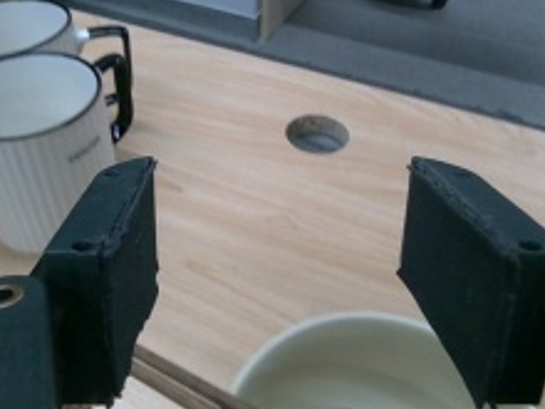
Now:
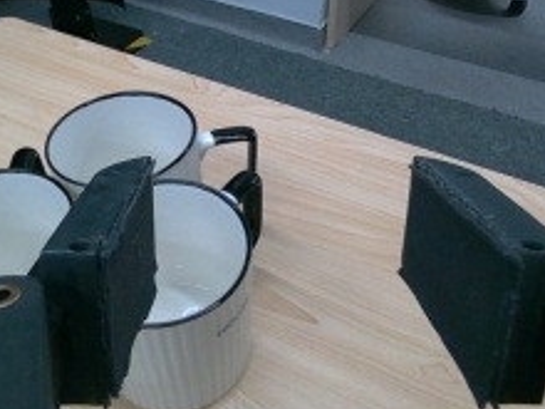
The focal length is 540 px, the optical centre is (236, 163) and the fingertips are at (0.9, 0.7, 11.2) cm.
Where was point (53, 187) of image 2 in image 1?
out of view
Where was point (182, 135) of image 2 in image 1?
[56, 25]
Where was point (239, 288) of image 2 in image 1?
[86, 118]
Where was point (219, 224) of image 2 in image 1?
[74, 78]
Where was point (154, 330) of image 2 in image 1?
[8, 144]
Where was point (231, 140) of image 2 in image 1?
[106, 33]
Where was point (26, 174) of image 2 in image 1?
out of view
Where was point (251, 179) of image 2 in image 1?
[116, 59]
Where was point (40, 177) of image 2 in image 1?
out of view
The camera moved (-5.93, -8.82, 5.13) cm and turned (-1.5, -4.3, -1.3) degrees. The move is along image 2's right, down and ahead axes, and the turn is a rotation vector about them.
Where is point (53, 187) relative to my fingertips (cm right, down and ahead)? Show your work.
Same point in image 1: out of view, so can't triangulate
Depth: about 28.8 cm
Right of the camera = (x - centre x) * depth / focal length = (53 - 236) * 28.8 / 540 = -9.8 cm
Down from the camera = (y - centre y) * depth / focal length = (187 - 163) * 28.8 / 540 = 1.3 cm
Offset = (right, down, depth) - fingertips = (-9.8, 1.3, 28.8) - (0.9, 0.7, 11.2) = (-10.7, 0.6, 17.6) cm
Between the fingers? no
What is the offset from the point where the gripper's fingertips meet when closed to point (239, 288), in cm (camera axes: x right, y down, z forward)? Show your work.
Same point in image 1: (86, 118)
Lens distortion: small
With the camera's turn undone = (86, 118) rotated by (1.5, 4.3, 1.3) degrees = (130, 102)
Parallax in y = 102 - 288 = -186 px
Pixels from centre = 102 - 163 = -61 px
Depth = (focal length * move down - pixels from centre * move ahead) / parallax = (540 * (-8.82) - (-61) * 5.13) / (-186) = (-4762.8 - (-312.93)) / (-186) = -4449.87 / (-186) = 23.9 cm
Right of the camera = (x - centre x) * depth / focal length = (239 - 236) * 23.9 / 540 = 0.1 cm
Down from the camera = (y - centre y) * depth / focal length = (288 - 163) * 23.9 / 540 = 5.5 cm
Offset = (right, down, depth) - fingertips = (0.1, 5.5, 23.9) - (0.9, 0.7, 11.2) = (-0.8, 4.8, 12.7) cm
Between the fingers? no
